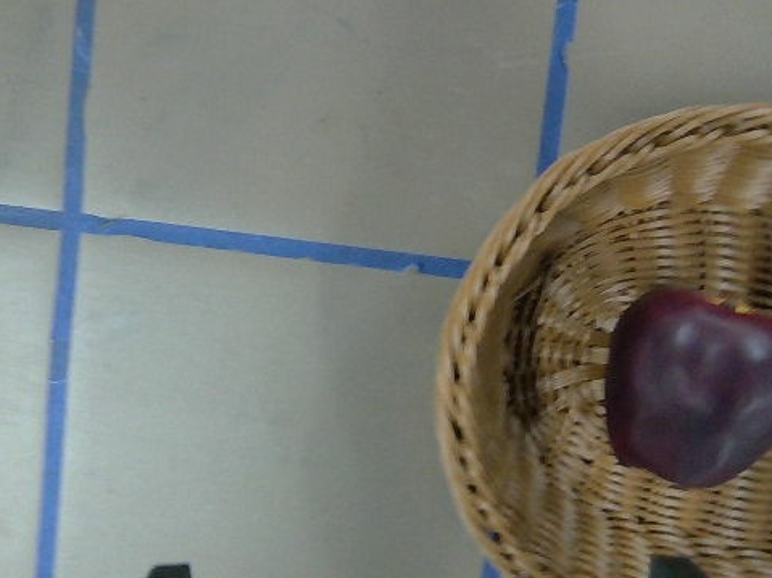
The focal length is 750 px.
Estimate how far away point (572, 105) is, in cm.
37.0
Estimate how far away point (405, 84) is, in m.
0.37
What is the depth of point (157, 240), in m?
0.38
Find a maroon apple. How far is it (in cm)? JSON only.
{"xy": [703, 375], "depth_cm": 30.4}
